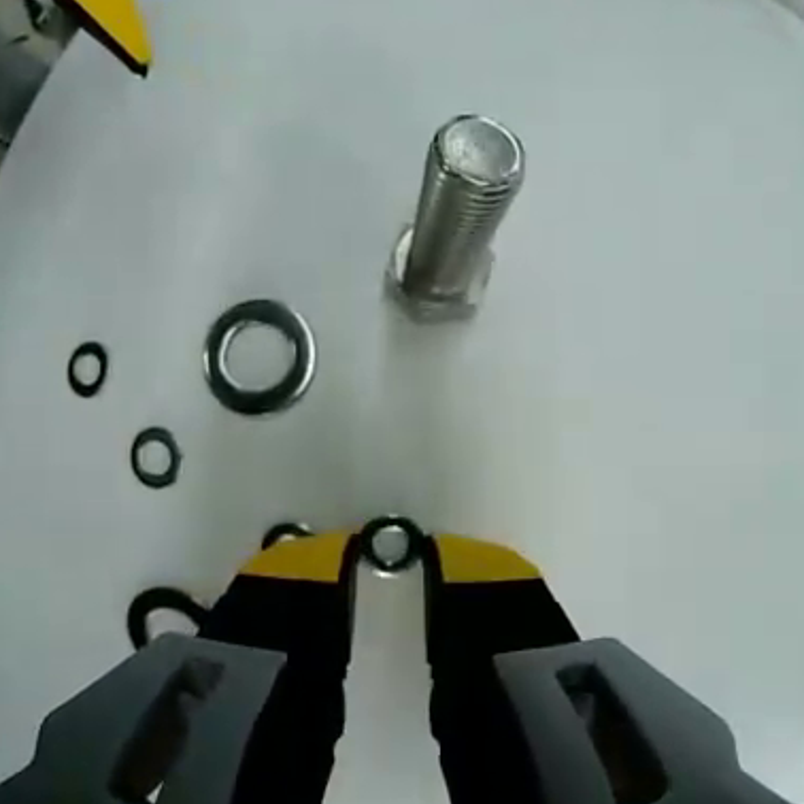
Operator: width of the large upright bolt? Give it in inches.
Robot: About 0.7 inches, judging by the image.
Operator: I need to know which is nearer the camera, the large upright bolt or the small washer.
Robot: The large upright bolt, it seems.
